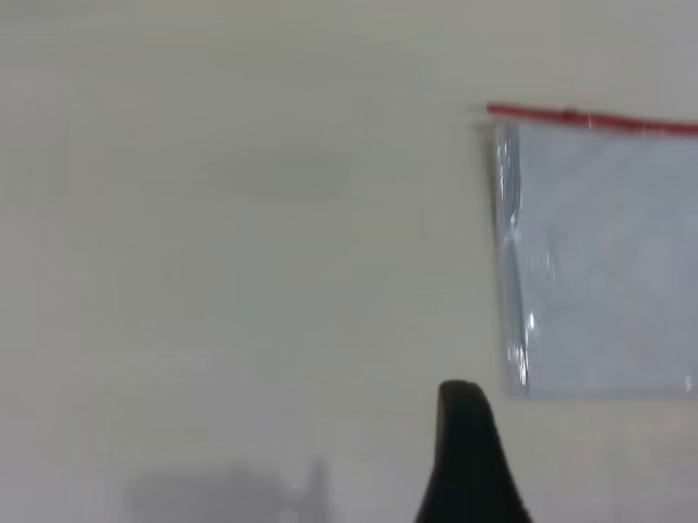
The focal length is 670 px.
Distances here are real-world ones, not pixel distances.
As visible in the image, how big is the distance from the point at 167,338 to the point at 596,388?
32.2cm

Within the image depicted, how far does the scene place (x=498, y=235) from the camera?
0.542 m

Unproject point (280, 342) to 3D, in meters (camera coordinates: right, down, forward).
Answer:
(-0.056, 0.054, 0.492)

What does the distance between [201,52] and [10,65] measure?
14.9 cm

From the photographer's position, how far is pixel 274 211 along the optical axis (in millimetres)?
524

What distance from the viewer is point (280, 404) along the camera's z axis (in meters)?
0.477

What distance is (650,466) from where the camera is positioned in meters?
0.499

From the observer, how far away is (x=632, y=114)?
23.25 inches

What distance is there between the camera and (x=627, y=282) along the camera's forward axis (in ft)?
1.773

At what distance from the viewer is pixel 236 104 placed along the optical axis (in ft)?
1.804

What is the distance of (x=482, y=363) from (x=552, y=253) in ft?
0.364

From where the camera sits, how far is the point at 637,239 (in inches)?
21.80

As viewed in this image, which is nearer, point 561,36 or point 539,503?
point 539,503

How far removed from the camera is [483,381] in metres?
0.502

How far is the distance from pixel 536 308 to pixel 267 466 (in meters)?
0.236

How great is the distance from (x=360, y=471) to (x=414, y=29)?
37.8cm

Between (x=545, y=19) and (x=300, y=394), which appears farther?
(x=545, y=19)

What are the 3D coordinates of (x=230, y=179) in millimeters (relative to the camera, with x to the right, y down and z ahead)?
(-99, -71, 528)

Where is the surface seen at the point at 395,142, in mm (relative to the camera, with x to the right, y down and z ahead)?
(32, -107, 557)

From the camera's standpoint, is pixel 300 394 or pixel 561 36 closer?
pixel 300 394

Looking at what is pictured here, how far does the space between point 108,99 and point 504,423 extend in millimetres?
397
